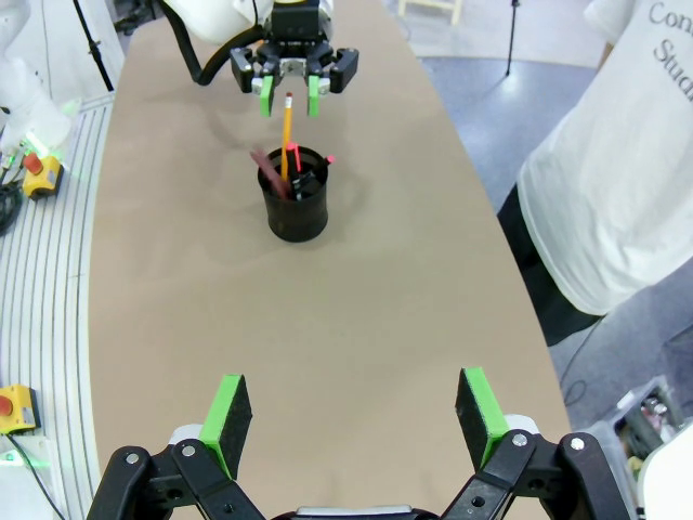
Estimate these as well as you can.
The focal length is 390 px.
Q1. Depth check: which is nearer the camera, point 552,467 or the brownish-red pencil seen at 267,172?
A1. point 552,467

Q2. Who's farther from the camera here, point 238,157 or point 322,291?
A2. point 238,157

Q3. I want to know how far point 640,30 is from the camera. Answer in inches. Just the number.
A3. 13.5

Q4. Is point 43,164 or is point 420,52 the farther one from the camera?
A4. point 420,52

